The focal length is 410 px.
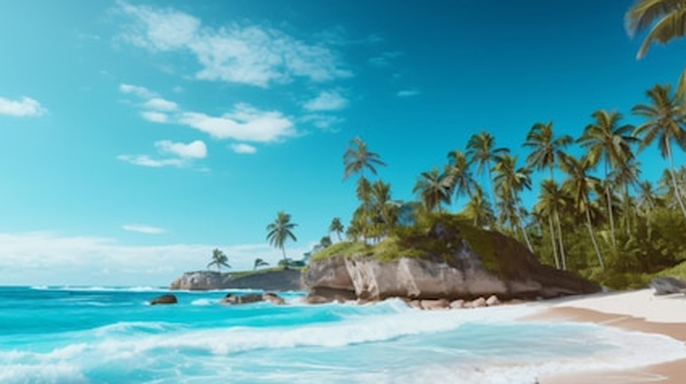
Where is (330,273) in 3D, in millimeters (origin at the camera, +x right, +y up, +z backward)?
(-963, -7174, -35029)

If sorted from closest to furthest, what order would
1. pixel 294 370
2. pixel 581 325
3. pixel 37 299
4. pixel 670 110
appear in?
pixel 294 370 → pixel 581 325 → pixel 670 110 → pixel 37 299

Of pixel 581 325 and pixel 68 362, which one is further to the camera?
pixel 581 325

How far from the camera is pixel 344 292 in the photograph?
36282 millimetres

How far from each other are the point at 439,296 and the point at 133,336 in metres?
19.3

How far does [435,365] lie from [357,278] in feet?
80.7

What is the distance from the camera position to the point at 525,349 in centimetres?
859

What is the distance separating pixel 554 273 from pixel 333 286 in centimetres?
1816

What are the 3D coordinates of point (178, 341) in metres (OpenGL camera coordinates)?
(-4.85, -4.50, -12.29)

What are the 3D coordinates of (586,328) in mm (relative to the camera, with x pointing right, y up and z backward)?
(7519, -4210, -11708)

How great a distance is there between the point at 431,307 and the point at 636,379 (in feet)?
67.3

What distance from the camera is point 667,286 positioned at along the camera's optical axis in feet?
56.2

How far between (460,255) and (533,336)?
1655 centimetres

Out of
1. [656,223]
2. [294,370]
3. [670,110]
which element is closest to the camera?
[294,370]

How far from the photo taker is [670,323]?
11.2 metres

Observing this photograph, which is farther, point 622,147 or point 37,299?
point 37,299

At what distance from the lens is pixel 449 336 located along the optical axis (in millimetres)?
11886

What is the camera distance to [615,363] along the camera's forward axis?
256 inches

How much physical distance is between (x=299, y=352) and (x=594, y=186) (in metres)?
31.6

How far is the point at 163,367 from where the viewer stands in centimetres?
901

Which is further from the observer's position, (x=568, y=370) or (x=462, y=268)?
(x=462, y=268)

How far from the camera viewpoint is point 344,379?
6.83m

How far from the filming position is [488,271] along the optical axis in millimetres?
26268
